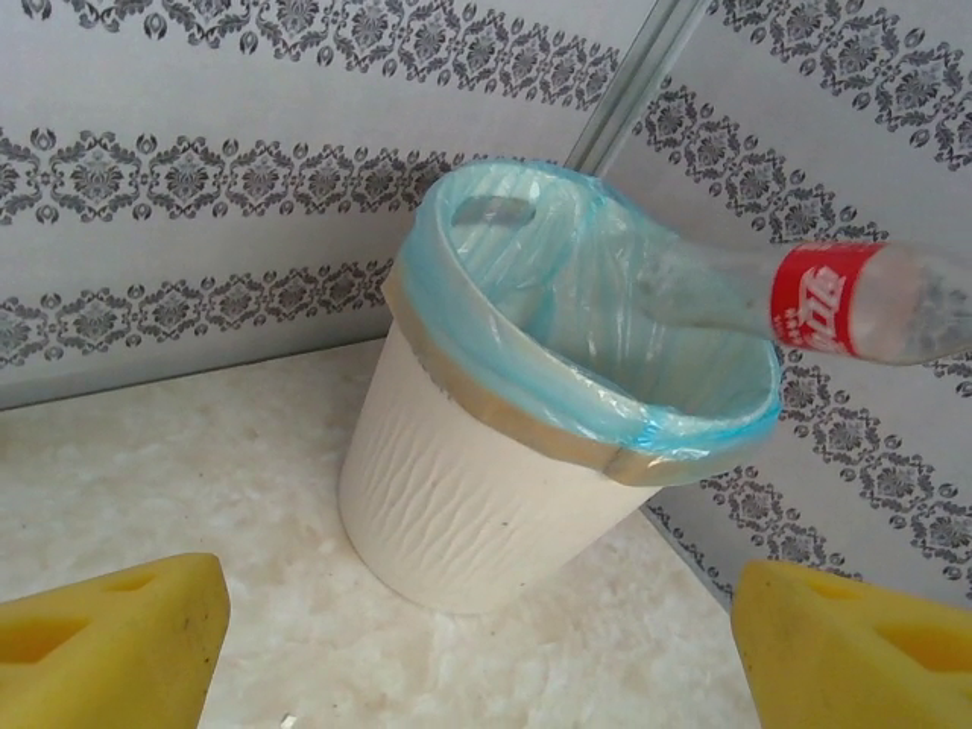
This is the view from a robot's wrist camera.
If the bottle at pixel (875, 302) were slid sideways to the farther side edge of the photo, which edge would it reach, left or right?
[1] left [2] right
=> 1
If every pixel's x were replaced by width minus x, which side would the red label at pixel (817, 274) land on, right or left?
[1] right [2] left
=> 2
